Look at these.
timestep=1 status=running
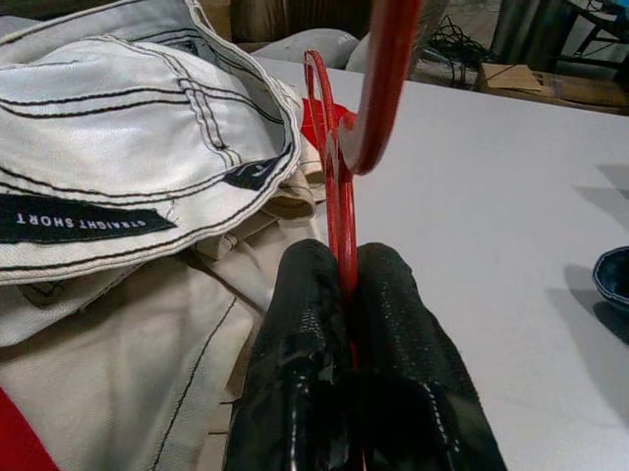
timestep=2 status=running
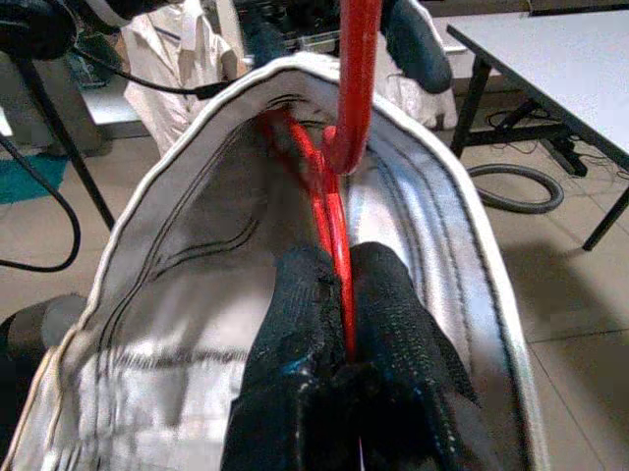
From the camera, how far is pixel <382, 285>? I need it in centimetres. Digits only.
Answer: 7.3
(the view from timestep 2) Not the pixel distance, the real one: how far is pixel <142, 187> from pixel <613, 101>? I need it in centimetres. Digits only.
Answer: 60.7
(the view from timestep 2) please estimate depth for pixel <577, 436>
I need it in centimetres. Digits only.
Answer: 84.8
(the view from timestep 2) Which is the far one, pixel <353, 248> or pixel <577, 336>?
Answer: pixel <577, 336>
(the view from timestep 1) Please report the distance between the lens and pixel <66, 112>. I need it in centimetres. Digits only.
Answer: 18.5
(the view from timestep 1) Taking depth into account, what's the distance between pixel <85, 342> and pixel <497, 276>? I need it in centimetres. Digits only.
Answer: 21.8
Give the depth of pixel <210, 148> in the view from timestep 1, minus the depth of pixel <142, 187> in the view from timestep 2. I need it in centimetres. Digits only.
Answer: 10.0
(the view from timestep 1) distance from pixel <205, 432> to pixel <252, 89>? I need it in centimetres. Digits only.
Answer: 19.3
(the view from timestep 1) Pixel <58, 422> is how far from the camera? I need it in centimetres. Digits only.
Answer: 14.5
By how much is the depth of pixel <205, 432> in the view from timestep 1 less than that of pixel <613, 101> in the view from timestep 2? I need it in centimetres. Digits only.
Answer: 36.5
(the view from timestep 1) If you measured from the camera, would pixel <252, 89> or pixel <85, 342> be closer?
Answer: pixel <85, 342>
